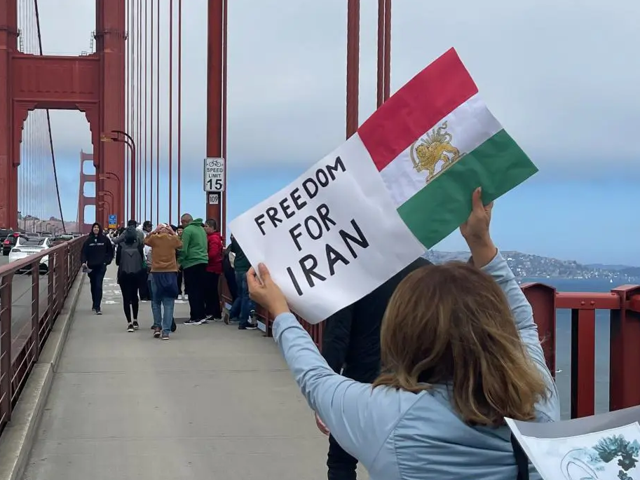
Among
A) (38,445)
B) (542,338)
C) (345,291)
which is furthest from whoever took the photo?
(38,445)

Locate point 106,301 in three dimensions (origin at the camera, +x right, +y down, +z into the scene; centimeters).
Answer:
(-404, 117, 1843)

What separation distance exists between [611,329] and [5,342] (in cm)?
360

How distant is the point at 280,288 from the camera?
245 centimetres

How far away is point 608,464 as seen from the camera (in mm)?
1511

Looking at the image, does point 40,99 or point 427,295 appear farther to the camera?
point 40,99

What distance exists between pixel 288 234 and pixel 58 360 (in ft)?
25.4

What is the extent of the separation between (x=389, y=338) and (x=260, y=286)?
487 millimetres

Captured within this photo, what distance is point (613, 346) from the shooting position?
195 inches

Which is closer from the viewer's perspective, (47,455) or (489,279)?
(489,279)

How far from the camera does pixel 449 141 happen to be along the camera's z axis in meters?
2.44

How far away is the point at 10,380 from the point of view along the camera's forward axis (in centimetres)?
636

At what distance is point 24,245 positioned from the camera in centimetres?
3974

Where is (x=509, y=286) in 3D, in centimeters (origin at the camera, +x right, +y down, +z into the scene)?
(47, 12, 247)

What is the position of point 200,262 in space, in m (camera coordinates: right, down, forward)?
(-1.64, 0.31, 13.36)

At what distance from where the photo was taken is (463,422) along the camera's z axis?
1.87 meters

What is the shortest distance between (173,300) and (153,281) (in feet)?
1.17

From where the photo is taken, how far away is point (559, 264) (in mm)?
9499

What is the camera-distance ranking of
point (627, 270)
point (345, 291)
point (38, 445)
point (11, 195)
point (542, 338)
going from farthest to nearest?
point (11, 195)
point (627, 270)
point (38, 445)
point (542, 338)
point (345, 291)

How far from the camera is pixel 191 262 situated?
43.2 ft

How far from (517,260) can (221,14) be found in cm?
734

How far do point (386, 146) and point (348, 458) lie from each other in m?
1.73

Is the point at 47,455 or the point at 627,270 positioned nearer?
the point at 47,455
